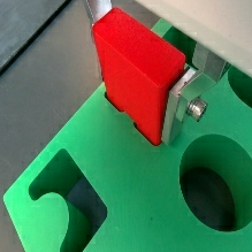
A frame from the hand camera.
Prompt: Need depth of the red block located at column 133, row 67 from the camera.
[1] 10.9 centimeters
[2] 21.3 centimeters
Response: 1

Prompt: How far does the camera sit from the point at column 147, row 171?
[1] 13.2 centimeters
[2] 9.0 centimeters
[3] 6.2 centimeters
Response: 1

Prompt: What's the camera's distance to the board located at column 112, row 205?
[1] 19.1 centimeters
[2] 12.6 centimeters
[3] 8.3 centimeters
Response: 2

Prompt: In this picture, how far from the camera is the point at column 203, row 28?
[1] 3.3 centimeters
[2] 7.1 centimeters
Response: 2

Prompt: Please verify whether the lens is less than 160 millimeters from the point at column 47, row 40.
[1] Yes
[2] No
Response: 2

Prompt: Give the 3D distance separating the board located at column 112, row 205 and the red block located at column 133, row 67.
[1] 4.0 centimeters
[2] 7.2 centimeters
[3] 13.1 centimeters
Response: 2

